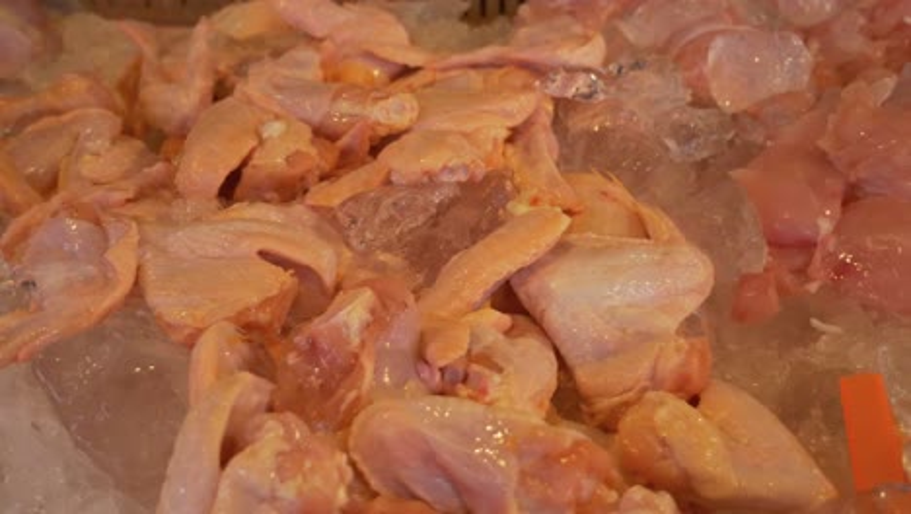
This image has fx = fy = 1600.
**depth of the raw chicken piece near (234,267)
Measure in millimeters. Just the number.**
745

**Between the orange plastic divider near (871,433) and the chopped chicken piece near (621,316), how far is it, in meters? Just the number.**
0.122

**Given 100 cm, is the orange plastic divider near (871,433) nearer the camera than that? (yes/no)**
Yes.

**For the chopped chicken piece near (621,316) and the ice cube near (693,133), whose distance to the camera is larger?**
ice cube

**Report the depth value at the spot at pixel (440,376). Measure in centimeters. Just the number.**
70.8

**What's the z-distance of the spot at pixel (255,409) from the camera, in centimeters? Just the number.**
68.3

